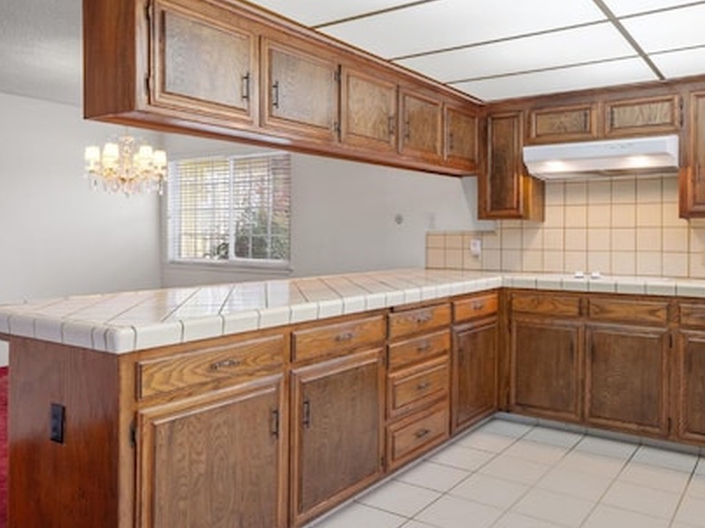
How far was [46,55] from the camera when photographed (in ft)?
13.8

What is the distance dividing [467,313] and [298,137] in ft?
4.75

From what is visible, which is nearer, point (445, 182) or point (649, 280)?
point (649, 280)

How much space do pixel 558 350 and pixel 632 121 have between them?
1.49 metres

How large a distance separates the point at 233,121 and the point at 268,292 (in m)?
0.78

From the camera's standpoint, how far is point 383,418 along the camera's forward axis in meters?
2.86

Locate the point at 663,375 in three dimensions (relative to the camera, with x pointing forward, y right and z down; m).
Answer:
(3.26, 1.74, 0.62)

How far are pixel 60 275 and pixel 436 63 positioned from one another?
4463 millimetres

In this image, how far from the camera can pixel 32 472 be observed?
2.06 m

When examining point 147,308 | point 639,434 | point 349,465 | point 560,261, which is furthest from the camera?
point 560,261

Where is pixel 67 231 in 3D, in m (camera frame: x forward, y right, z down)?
(6.03, -2.75, -0.33)

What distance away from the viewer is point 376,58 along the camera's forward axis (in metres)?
3.17

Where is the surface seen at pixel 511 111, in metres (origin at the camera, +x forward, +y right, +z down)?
(4.00, 1.10, -1.06)

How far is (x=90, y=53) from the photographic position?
225 centimetres

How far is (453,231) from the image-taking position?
4.48 metres

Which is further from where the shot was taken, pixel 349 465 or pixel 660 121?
pixel 660 121

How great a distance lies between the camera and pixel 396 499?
2786 mm

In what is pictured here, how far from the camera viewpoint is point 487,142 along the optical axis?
4.14m

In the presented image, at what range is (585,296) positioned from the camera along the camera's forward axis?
11.4ft

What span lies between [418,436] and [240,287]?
1194 millimetres

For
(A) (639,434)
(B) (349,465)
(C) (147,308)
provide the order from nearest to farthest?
(C) (147,308) → (B) (349,465) → (A) (639,434)

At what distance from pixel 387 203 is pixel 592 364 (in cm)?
207
